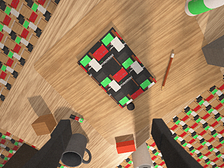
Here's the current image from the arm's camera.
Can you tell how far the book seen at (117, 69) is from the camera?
358 millimetres.
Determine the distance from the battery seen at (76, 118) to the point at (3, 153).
1802 millimetres.
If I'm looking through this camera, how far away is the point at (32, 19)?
962 millimetres.
